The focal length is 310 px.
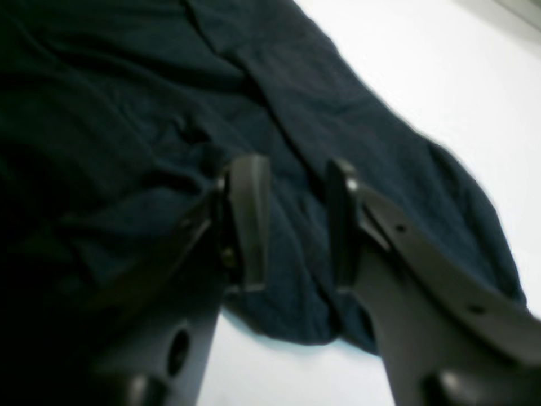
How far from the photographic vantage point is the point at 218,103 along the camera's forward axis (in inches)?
11.05

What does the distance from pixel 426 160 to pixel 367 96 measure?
8.8 centimetres

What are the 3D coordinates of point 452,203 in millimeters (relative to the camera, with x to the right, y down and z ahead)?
(168, 1, 271)

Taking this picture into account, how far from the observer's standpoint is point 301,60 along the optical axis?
0.309m

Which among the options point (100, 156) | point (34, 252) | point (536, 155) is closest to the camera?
point (34, 252)

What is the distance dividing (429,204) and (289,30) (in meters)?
0.228

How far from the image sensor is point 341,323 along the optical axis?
0.708 feet

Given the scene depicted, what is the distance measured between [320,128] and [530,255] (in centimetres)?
23.1

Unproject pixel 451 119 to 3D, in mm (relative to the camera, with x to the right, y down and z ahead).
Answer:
(198, -91, 322)

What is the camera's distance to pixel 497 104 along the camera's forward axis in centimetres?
34.6

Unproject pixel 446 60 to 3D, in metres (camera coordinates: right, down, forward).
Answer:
(0.217, -0.175, 0.362)

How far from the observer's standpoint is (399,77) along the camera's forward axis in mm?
334

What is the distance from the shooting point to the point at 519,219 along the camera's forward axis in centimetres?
28.4

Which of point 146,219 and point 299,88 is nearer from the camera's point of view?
point 146,219

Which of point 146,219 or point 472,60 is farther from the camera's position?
point 472,60

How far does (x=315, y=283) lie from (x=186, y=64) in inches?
8.76

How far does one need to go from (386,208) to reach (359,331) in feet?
0.524

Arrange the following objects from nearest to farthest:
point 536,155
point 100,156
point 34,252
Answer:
point 34,252, point 100,156, point 536,155

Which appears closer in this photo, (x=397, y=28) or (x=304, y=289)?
(x=304, y=289)

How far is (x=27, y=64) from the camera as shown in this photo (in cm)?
26.6

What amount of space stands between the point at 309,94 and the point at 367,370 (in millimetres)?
238

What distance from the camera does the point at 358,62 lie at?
332 millimetres

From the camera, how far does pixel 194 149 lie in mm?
257
